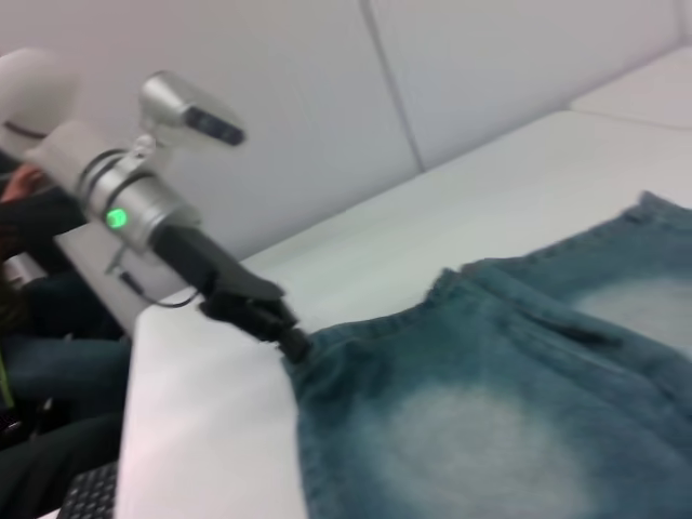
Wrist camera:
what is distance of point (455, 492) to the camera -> Depth: 35.2cm.
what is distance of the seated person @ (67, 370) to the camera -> Depth: 161.0cm.
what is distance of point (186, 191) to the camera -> Depth: 79.3cm.
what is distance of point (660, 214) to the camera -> Depth: 52.0cm.
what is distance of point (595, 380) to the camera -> Depth: 37.7cm.
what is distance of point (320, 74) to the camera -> Depth: 78.2cm.
